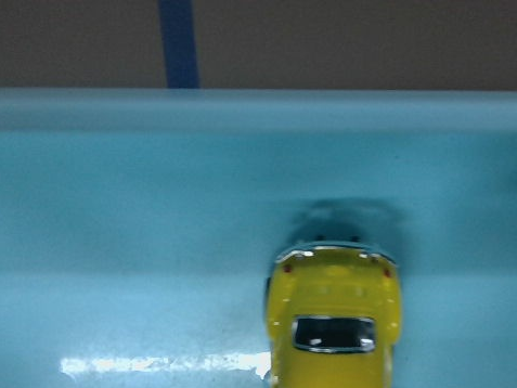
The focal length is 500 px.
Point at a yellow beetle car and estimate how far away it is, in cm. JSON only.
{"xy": [334, 292], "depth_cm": 15.5}
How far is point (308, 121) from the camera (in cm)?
16.0
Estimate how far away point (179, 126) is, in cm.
15.9
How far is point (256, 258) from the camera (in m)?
0.181
